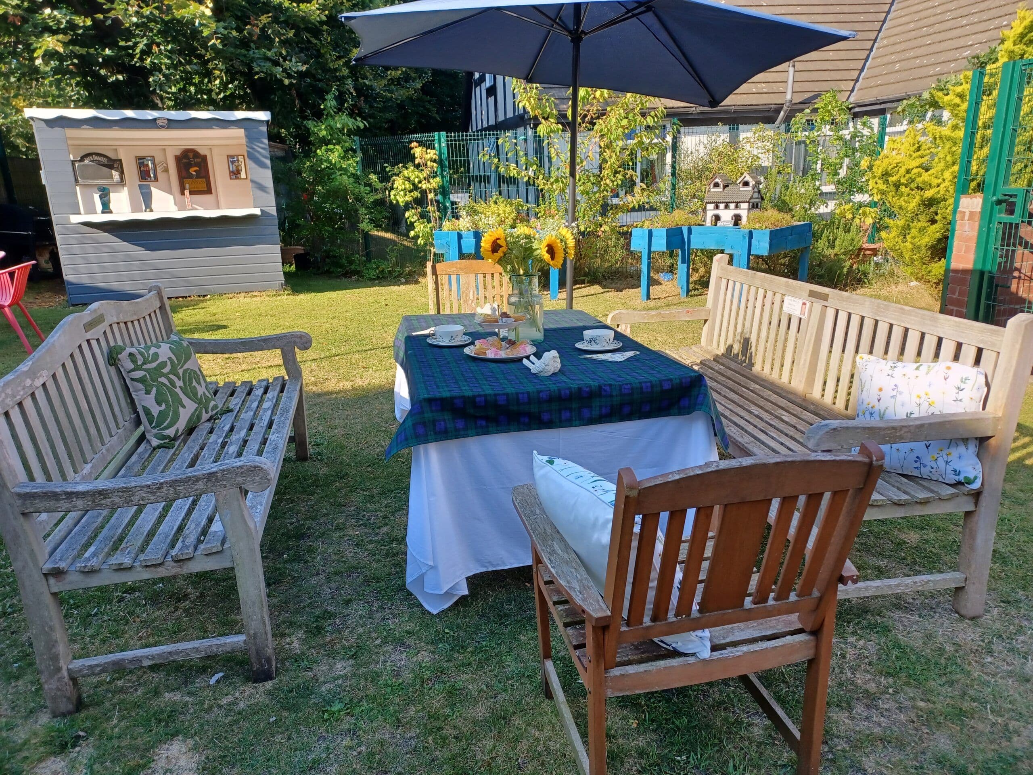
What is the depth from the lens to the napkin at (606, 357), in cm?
309.2
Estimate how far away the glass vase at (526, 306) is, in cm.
332.8
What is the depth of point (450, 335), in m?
3.37
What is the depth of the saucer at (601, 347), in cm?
322.3
